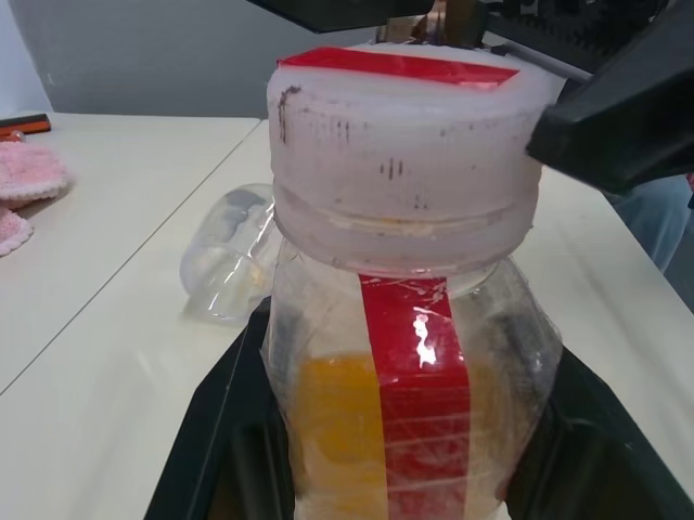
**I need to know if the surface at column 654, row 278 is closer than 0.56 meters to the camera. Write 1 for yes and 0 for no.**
1

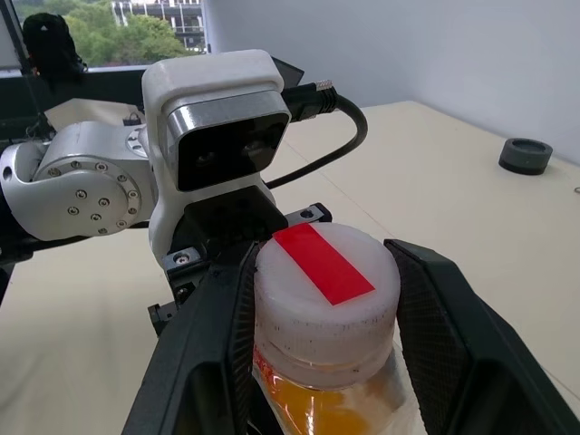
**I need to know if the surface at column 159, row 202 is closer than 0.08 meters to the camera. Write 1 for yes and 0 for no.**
0

